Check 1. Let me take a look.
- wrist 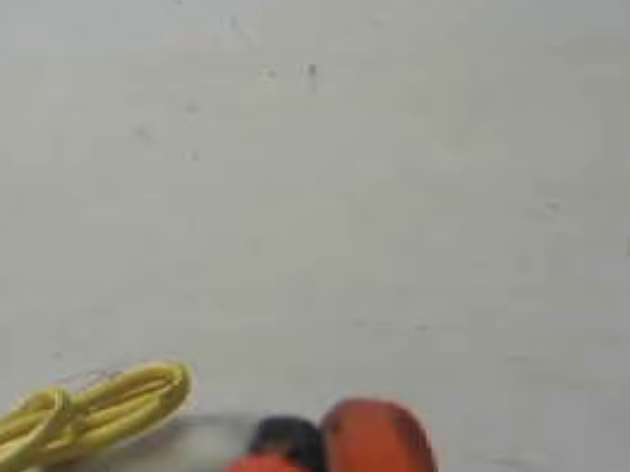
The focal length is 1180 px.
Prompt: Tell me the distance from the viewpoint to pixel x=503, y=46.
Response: Around 53 cm

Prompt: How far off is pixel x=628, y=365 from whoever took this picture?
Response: Around 37 cm

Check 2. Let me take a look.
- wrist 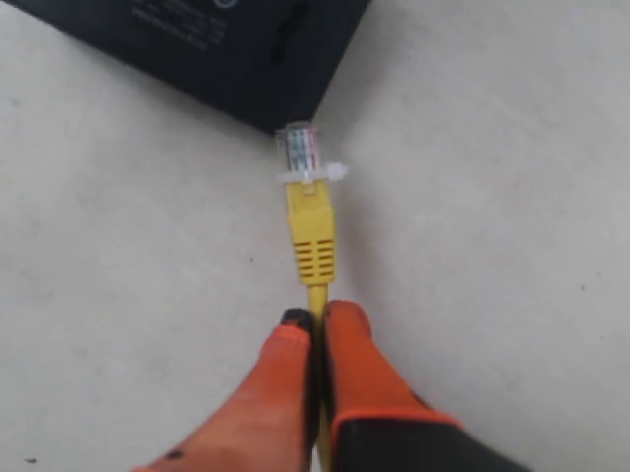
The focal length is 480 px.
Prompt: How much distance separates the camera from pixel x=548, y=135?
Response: Around 15 cm

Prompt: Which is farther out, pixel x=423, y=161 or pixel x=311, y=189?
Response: Pixel x=423, y=161

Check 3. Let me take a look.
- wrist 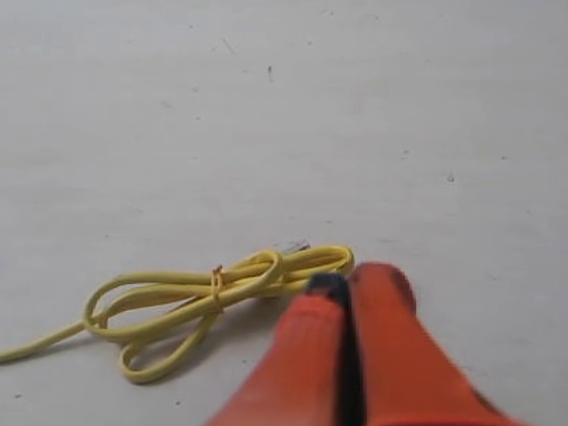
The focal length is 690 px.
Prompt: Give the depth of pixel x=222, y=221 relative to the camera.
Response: Around 40 cm

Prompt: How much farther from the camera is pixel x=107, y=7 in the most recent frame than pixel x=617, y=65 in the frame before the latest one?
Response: 48 cm

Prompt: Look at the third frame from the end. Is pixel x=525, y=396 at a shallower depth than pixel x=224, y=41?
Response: Yes

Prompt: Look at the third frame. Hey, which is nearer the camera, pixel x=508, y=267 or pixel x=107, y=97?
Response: Pixel x=508, y=267

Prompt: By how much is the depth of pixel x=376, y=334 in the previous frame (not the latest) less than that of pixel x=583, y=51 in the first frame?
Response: 36 cm

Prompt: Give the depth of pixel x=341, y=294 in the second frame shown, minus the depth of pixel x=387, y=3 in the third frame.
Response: -43 cm

